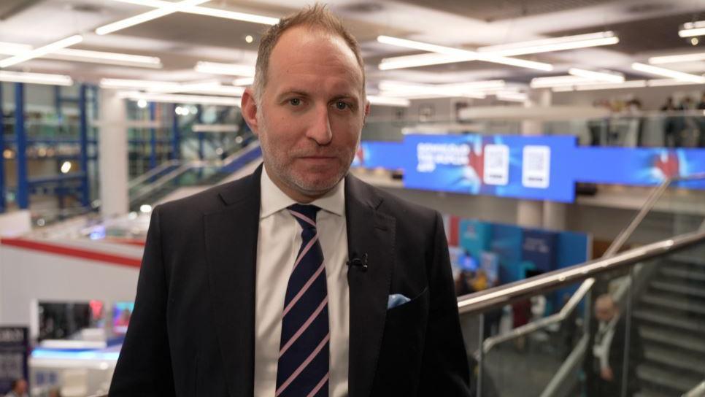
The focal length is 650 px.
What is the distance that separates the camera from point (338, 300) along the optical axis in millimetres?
1214

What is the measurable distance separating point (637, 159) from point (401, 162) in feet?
20.9

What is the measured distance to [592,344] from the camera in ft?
10.8

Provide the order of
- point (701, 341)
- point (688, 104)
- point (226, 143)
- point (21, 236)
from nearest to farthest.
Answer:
1. point (701, 341)
2. point (21, 236)
3. point (688, 104)
4. point (226, 143)

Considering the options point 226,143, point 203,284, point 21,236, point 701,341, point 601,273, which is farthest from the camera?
point 226,143

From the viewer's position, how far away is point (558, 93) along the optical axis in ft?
75.9

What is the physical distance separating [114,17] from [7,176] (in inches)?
779

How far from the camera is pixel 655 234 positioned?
6688 millimetres

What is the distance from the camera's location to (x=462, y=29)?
1188 cm

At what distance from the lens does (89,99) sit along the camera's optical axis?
2972 centimetres

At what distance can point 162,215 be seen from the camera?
1.21 metres

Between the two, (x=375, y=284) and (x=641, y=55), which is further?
(x=641, y=55)

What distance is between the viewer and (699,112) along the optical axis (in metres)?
11.8

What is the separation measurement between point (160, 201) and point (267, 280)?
66.5ft

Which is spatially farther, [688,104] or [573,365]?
[688,104]

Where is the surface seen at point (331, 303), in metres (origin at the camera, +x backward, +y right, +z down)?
(-1.21, -0.04, 0.19)

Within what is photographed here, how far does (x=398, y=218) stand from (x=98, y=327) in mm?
10274

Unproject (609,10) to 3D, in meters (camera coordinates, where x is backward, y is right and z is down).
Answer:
(-10.29, 4.05, -2.96)

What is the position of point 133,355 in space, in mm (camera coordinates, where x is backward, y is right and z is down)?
(-1190, -398, 286)

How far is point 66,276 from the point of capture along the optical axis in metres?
9.57

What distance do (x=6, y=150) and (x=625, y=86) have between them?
882 inches

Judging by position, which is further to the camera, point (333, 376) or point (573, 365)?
point (573, 365)

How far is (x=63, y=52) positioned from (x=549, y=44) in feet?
27.8
